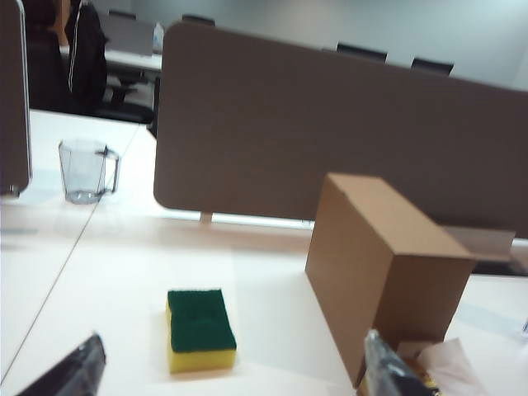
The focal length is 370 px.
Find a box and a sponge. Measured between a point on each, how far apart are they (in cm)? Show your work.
Box: at (388, 271), depth ≈ 36.9 cm
Sponge: at (202, 344), depth ≈ 40.3 cm
Offset across the image ≈ 20.7 cm
Depth offset = 40.3 - 36.9 = 3.4 cm
Distance = sqrt(offset across the image^2 + depth offset^2) = sqrt(20.7^2 + 3.4^2) = 21.0 cm
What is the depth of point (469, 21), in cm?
402.8
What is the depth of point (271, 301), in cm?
54.1
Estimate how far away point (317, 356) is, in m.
0.46
